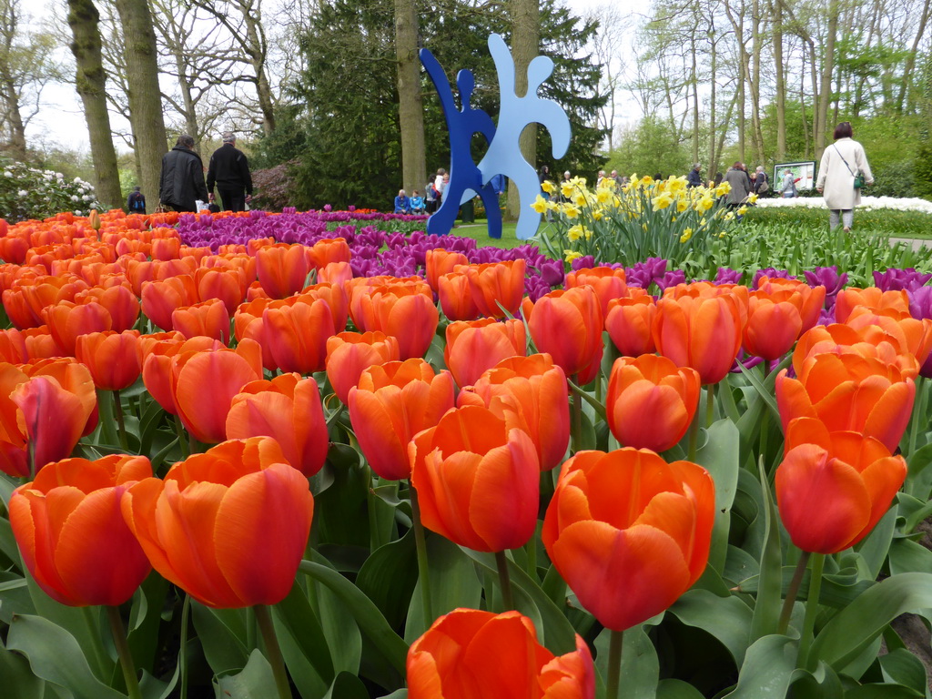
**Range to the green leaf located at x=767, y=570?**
~17.1 in.

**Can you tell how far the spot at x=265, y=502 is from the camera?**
~16.2 in.

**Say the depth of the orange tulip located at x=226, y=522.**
~16.1 in.

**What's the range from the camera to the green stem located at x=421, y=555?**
~17.3 in.

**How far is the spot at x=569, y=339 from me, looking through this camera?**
~19.1 in.

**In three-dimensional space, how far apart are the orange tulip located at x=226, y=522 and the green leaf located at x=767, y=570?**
~9.5 in.

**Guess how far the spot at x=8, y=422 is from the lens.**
~18.1 in.

